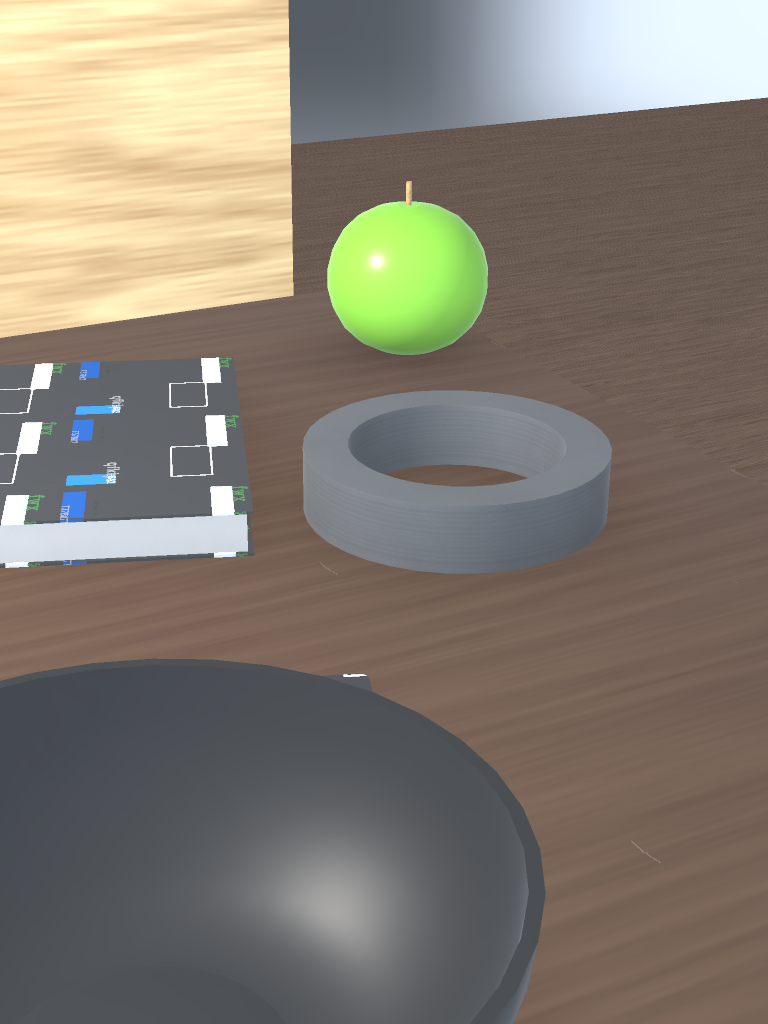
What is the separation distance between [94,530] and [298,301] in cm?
29.7

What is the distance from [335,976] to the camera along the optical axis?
329 millimetres

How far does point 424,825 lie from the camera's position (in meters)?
0.333

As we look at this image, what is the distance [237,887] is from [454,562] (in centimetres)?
18.5

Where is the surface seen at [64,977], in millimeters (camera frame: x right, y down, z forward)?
(-67, 97, 332)

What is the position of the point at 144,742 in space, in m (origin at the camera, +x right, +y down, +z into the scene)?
(-0.054, 0.052, 0.358)

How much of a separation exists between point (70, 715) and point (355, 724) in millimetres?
64

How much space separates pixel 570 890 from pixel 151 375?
336 mm

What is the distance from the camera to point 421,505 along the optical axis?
0.506 metres

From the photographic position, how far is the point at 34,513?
516 mm

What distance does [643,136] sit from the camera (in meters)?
5.443

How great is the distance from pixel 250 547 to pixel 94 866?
0.191 metres

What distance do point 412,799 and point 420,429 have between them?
0.885 ft

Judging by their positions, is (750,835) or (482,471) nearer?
(750,835)

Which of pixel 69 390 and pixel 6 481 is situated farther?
pixel 69 390

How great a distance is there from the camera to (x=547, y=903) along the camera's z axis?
1.188 feet

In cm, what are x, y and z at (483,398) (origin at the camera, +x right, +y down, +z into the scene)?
(3.7, -4.2, 59.4)

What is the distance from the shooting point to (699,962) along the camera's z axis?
13.55 inches

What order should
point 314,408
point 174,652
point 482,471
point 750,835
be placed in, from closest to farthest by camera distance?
1. point 750,835
2. point 174,652
3. point 482,471
4. point 314,408

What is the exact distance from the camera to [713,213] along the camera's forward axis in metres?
4.452

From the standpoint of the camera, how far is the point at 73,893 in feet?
1.137

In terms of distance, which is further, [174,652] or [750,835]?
[174,652]

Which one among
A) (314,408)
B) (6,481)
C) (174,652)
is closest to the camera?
(174,652)
